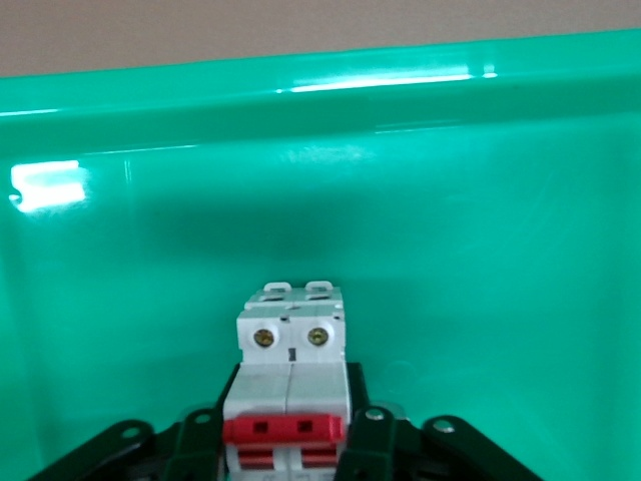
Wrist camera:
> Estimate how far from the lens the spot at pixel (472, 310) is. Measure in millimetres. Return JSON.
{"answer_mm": 169}
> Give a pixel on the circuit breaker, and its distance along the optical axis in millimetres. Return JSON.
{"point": [289, 387], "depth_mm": 115}
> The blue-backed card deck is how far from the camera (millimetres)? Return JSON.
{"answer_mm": null}
